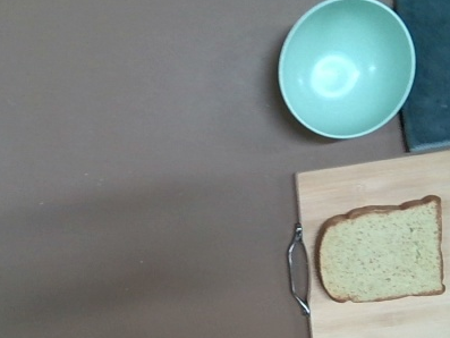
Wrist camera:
range the slice at pixel [380, 252] to the green bowl at pixel [347, 65] (mm)	210
width of the slice at pixel [380, 252] (mm)	142
the green bowl at pixel [347, 65] range from camera (mm)	466
